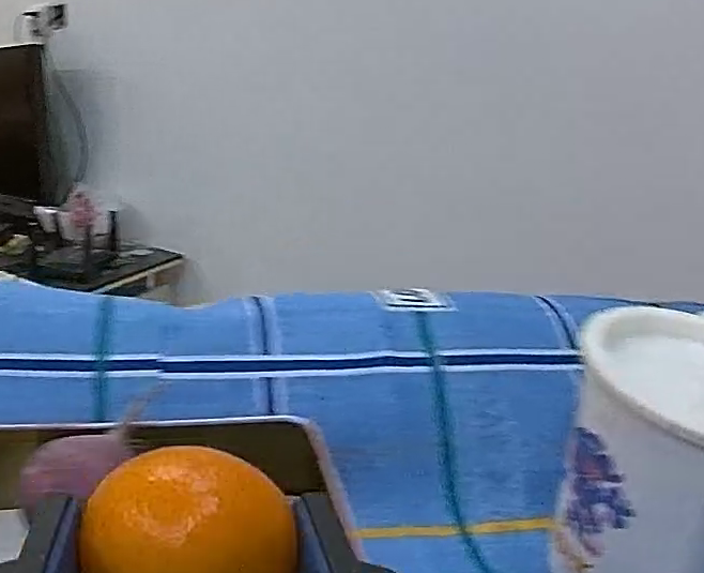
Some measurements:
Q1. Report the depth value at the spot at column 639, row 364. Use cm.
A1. The camera is 22.0 cm from the spot at column 639, row 364.

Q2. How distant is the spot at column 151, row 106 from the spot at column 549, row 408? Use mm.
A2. 1424 mm or so.

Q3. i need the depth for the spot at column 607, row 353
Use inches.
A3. The camera is 8.7 in from the spot at column 607, row 353.

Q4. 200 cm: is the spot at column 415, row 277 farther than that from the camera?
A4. no

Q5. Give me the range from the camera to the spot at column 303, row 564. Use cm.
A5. I'd say 10.1 cm.

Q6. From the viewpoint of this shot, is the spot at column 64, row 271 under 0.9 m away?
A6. no

